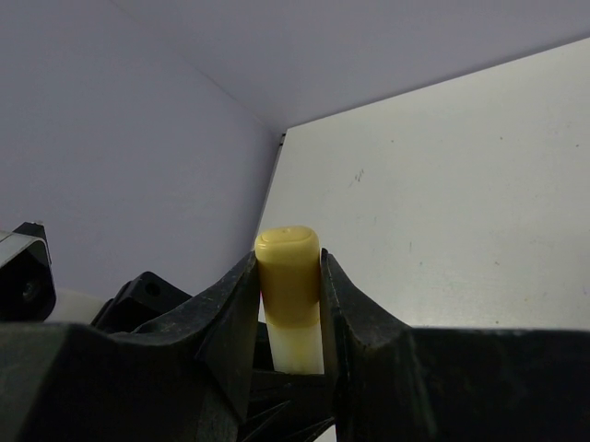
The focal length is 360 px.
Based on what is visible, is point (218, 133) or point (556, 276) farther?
point (218, 133)

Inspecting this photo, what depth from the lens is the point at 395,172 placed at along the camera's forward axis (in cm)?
63.4

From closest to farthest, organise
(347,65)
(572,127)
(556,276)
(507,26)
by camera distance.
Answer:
(556,276)
(572,127)
(507,26)
(347,65)

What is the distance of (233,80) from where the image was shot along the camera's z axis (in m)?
0.78

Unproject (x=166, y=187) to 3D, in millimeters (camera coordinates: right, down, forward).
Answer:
(-270, -63, 717)

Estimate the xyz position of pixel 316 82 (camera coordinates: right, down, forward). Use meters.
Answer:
(0.028, -0.276, 0.732)

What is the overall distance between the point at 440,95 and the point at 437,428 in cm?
69.3

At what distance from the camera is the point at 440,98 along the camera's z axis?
0.64 meters

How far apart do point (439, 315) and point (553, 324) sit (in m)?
0.13

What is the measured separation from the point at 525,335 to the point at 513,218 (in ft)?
1.69

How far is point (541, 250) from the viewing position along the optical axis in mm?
441

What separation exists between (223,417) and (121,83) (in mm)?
733

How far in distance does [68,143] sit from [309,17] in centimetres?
45.0

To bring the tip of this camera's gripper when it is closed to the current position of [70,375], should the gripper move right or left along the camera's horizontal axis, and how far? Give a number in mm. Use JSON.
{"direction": "left", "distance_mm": 16}

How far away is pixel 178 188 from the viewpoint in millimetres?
736

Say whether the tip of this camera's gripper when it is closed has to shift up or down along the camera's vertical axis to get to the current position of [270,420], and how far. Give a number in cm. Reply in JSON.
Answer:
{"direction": "down", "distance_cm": 7.3}

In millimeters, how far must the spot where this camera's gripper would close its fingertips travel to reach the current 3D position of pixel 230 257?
688

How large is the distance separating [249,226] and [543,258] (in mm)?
601

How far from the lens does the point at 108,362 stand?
0.130 ft

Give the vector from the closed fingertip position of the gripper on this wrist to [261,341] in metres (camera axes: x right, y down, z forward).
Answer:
(-0.015, 0.041, 0.027)

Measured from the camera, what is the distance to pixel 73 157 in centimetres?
59.8

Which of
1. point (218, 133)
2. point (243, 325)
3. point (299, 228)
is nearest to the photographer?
point (243, 325)

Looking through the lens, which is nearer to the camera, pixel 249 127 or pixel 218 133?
pixel 218 133

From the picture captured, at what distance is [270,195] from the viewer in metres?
0.84

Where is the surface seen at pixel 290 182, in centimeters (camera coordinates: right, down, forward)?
(-2.6, -8.1, 81.2)

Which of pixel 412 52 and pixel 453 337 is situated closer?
pixel 453 337

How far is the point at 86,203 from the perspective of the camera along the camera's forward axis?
607 millimetres
